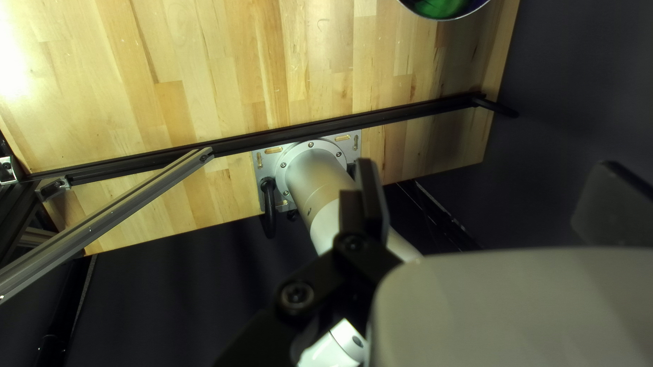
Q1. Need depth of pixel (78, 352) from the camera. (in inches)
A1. 26 inches

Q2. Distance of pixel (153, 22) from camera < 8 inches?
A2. no

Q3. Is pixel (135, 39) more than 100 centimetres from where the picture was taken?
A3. no

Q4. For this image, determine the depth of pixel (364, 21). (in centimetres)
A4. 52 centimetres

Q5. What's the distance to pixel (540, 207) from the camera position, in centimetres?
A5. 65 centimetres

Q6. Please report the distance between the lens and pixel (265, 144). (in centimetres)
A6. 56 centimetres

